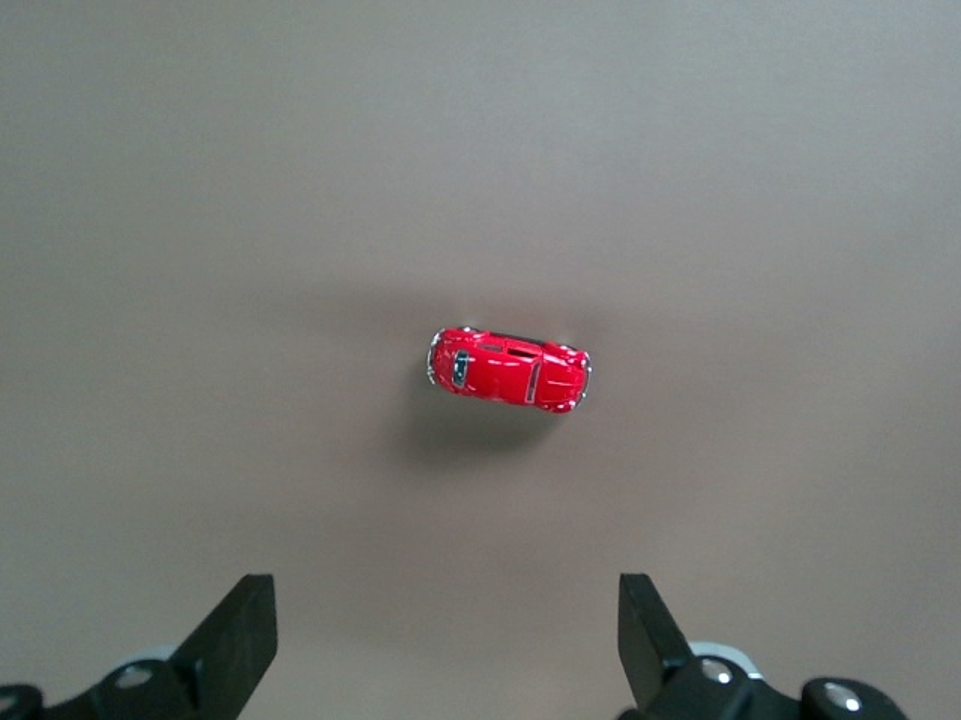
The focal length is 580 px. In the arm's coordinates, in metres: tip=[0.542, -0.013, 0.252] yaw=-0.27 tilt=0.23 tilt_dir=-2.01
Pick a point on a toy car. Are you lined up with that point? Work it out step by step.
Toy car: at (478, 363)
Spot straight below the gripper: (481, 357)
Error right in the picture ≈ -0.002 m
Error up in the picture ≈ -0.004 m
Picture right, in the arm's axes = (cos(yaw), sin(yaw)) = (cos(-0.27), sin(-0.27)) = (0.964, -0.267)
Picture up, in the arm's axes = (-sin(yaw), cos(yaw)) = (0.267, 0.964)
Move = error right × picture right + error up × picture up = -0.002 × (0.964, -0.267) + (-0.004) × (0.267, 0.964) = (-0.003, -0.003) m
Target = tip + move = (0.542, -0.013) + (-0.003, -0.003) = (0.539, -0.016) m
Length of the move = √((-0.003)² + (-0.003)²) = 0.004 m
Lined up (within 0.02 m)? 0.004 < 0.02, so yes
